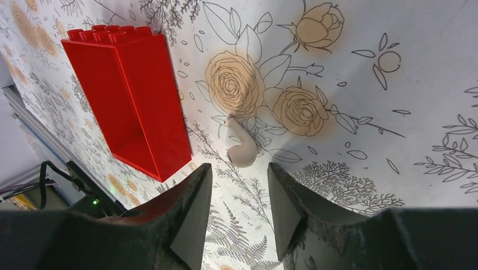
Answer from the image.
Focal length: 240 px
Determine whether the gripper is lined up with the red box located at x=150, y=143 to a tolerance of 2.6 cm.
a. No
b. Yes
a.
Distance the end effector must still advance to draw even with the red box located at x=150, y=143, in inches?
0.6 in
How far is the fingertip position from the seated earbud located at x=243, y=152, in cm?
1.1 cm
